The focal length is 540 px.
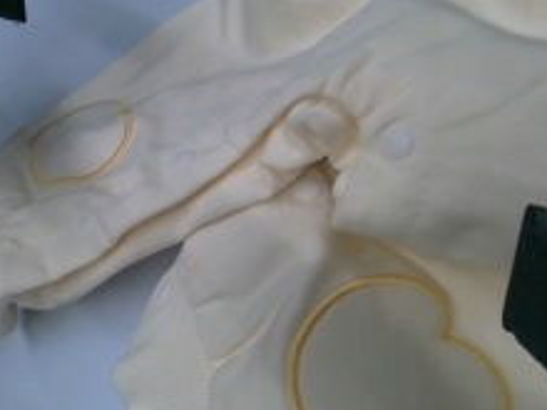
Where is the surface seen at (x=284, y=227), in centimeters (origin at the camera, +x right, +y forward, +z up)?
(0.3, 16.1, -0.6)

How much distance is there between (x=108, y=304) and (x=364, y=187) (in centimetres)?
12.0

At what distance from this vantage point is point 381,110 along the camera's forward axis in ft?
0.485

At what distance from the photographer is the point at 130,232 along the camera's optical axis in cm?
18.1

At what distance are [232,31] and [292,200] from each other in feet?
0.404

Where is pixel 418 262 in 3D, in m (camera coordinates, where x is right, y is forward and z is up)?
(0.039, 0.158, -0.016)

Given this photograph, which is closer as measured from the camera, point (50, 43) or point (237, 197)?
point (237, 197)

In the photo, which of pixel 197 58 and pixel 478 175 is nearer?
pixel 478 175

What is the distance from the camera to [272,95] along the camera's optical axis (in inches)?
6.56

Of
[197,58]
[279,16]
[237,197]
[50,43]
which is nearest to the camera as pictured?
[237,197]

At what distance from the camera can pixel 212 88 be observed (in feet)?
0.647

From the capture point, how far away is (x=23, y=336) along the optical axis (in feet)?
0.722

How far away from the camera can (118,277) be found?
21.7cm

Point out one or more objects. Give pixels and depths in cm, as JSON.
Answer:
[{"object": "bunched crotch", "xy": [307, 140], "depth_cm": 15.8}]

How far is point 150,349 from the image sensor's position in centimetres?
17.5

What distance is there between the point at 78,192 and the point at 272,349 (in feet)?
0.315

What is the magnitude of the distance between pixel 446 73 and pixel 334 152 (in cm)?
3.5

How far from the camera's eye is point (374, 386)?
0.467 ft
